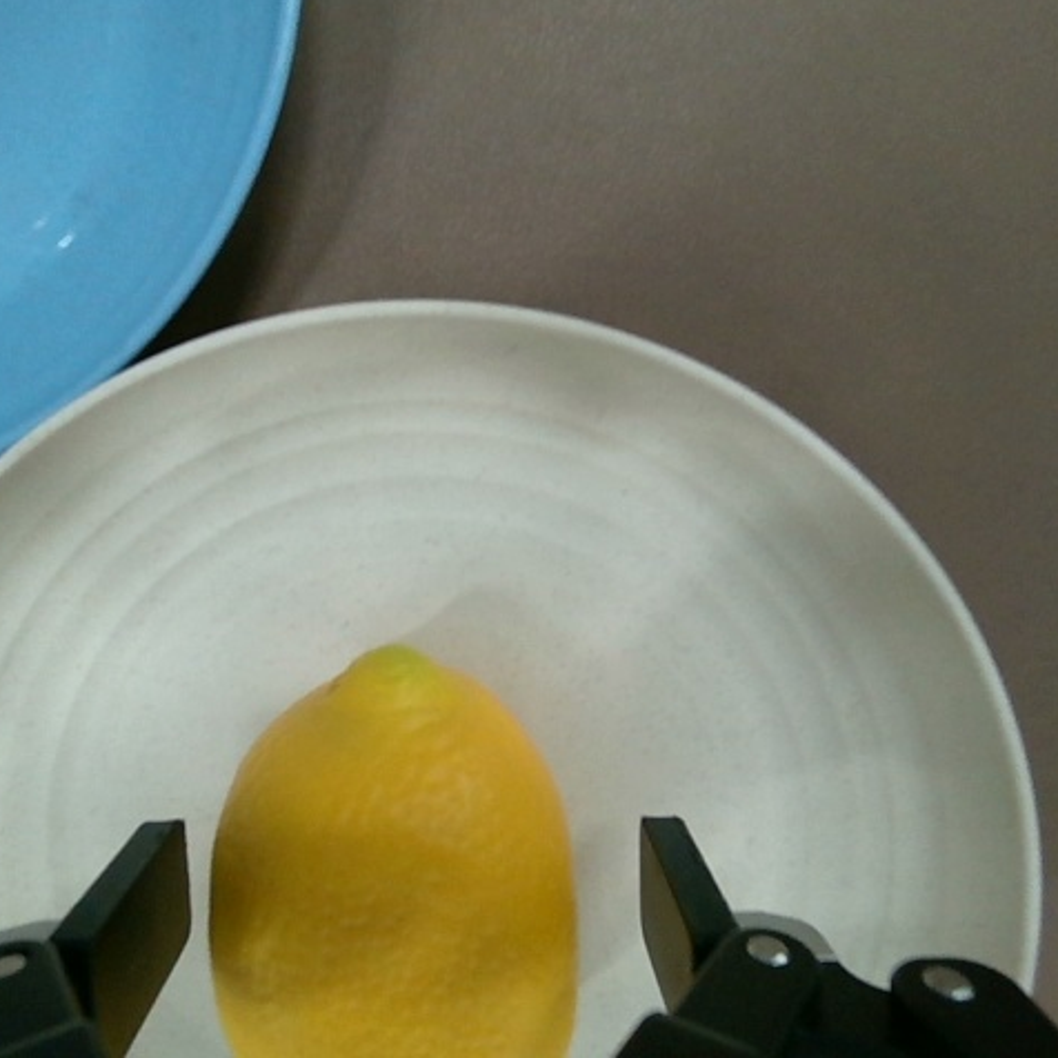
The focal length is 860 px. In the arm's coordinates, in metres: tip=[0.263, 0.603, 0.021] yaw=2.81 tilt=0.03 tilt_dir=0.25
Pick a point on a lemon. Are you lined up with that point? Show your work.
Lemon: at (392, 919)
Spot straight below the gripper: (413, 841)
Offset right in the image ≈ 0.000 m
Offset up in the image ≈ 0.007 m (measured in the arm's xy plane; from this camera angle, the point appears below the landing spot)
Image right, in the arm's axes = (cos(yaw), sin(yaw)) = (cos(2.81), sin(2.81)) = (-0.946, 0.326)
Image up, in the arm's axes = (-sin(yaw), cos(yaw)) = (-0.326, -0.946)
Move = offset right * image right + offset up * image up = 0.000 * (-0.946, 0.326) + 0.007 * (-0.326, -0.946) = (-0.002, -0.007) m
New position = tip + move = (0.263, 0.603) + (-0.002, -0.007) = (0.261, 0.596) m
Length of the move = sqrt((-0.002)^2 + (-0.007)^2) = 0.007 m
Lined up (within 0.02 m)? 0.007 < 0.02, so yes
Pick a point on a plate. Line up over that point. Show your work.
Plate: at (532, 496)
Spot straight below the gripper: (413, 841)
Offset right in the image ≈ 0.023 m
Offset up in the image ≈ 0.065 m
Image right, in the arm's axes = (cos(yaw), sin(yaw)) = (cos(2.81), sin(2.81)) = (-0.946, 0.326)
Image up, in the arm's axes = (-sin(yaw), cos(yaw)) = (-0.326, -0.946)
Move = offset right * image right + offset up * image up = 0.023 * (-0.946, 0.326) + 0.065 * (-0.326, -0.946) = (-0.043, -0.054) m
New position = tip + move = (0.263, 0.603) + (-0.043, -0.054) = (0.220, 0.549) m
Length of the move = sqrt((-0.043)^2 + (-0.054)^2) = 0.069 m
Lined up before the move (within 0.02 m)? 0.069 >= 0.02, so no
